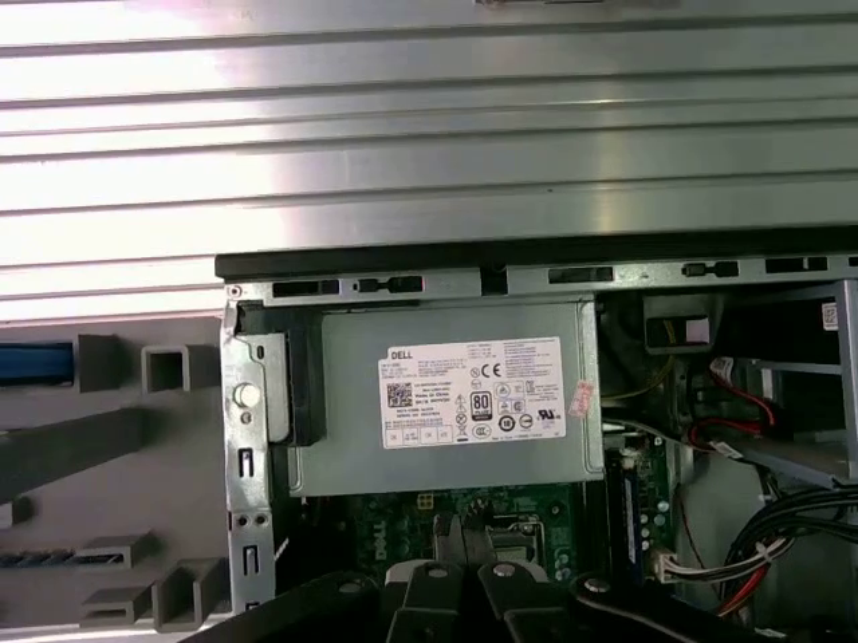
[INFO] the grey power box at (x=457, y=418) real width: 75 mm
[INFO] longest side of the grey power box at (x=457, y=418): 114 mm
